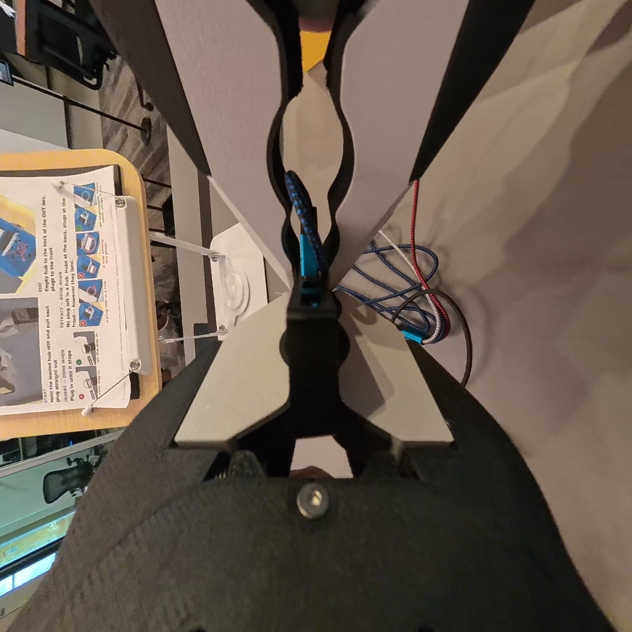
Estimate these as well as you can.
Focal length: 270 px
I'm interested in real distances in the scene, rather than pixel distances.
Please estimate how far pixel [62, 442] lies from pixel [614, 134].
529.3 cm
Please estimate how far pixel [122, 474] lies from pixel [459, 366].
25.0 cm
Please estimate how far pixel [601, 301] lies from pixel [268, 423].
23.4 cm
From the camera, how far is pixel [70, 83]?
369.2 cm
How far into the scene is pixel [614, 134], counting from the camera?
16.9 cm
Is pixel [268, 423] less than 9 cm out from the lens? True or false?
true
